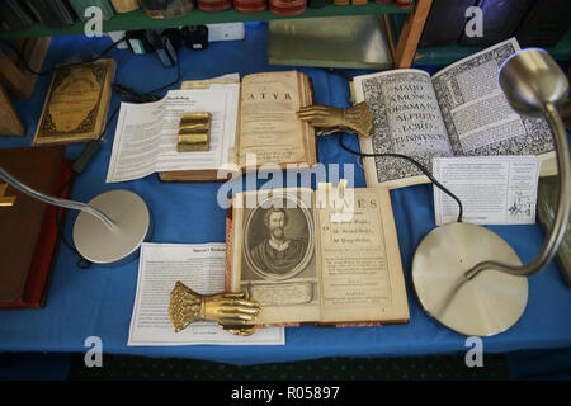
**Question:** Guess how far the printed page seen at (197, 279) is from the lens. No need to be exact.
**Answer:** 52 cm from the camera.

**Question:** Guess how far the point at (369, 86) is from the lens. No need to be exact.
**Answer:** 62 cm from the camera.

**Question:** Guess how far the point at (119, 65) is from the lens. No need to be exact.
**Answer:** 69 cm from the camera.

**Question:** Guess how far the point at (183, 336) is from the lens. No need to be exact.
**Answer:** 50 cm from the camera.

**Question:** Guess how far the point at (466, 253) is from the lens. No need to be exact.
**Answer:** 49 cm from the camera.

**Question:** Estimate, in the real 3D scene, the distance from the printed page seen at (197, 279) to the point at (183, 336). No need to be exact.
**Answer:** It's about 7 cm.

